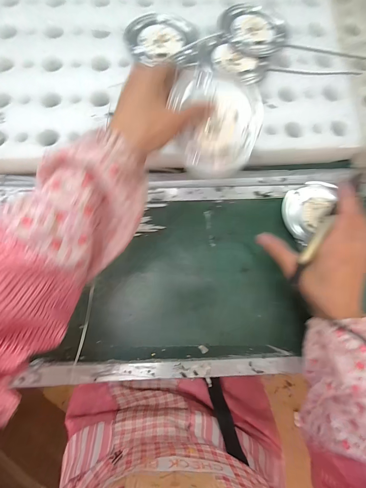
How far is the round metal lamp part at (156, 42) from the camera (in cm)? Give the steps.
Edges: (123, 39), (199, 39)
Physical size ≈ 11.4 cm
Size in the image = 199 - 123 = 76 px
Focal length ≈ 240 px
Depth = focal length × physical size / size in the image = 240 × 11.4 / 76 = 36.0 cm
